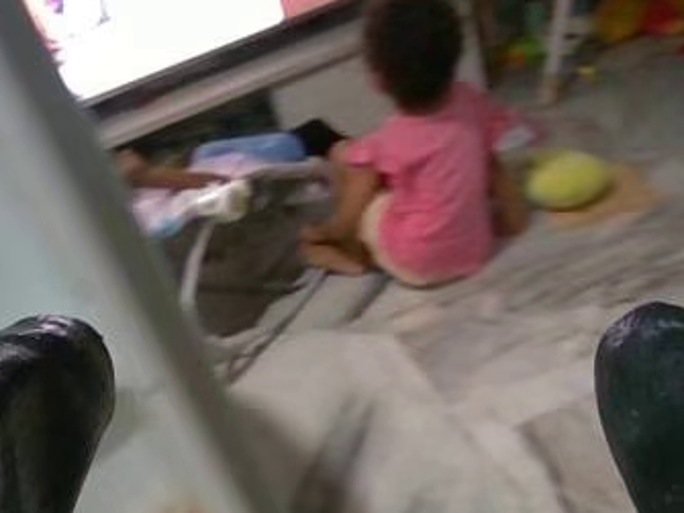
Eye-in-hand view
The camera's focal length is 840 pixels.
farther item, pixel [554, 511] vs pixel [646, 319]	pixel [554, 511]
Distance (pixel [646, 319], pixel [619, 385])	0.4 inches
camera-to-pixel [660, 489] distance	3.4 inches
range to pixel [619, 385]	3.8 inches
